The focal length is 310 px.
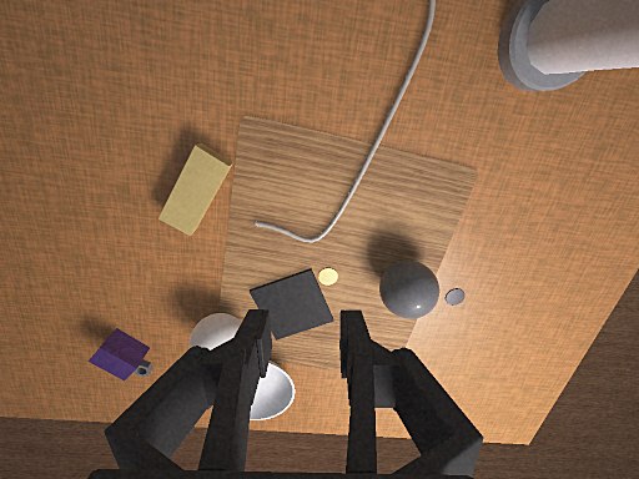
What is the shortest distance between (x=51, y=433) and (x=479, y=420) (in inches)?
83.70

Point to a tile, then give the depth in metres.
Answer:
(293, 303), 0.394 metres

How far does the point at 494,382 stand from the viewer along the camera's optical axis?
0.47 metres

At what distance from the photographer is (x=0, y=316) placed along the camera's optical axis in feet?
1.29

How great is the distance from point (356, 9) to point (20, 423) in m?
2.33

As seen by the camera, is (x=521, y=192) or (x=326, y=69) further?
(x=521, y=192)

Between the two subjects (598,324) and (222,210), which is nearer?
(222,210)

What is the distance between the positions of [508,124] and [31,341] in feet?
2.09

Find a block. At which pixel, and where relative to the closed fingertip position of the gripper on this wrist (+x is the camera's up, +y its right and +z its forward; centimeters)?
(195,188), offset (9.4, -12.0, 16.8)

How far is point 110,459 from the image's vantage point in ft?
5.66

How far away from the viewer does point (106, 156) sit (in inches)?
12.59

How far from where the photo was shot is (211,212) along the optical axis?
1.143 ft

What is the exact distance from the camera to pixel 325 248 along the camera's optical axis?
1.215ft

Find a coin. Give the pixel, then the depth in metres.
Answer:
(327,276), 0.383 metres

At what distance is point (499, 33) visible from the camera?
0.949 ft

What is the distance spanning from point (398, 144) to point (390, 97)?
1.82 inches

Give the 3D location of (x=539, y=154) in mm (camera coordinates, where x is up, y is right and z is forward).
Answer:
(93, 239, 337)

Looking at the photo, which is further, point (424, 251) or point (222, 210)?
point (424, 251)

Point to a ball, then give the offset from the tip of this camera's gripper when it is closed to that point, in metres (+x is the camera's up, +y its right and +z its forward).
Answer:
(409,290), offset (-0.011, 0.102, 0.179)

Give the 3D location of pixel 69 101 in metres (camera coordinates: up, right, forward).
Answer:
(0.132, -0.240, 0.298)

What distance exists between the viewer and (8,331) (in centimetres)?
40.2
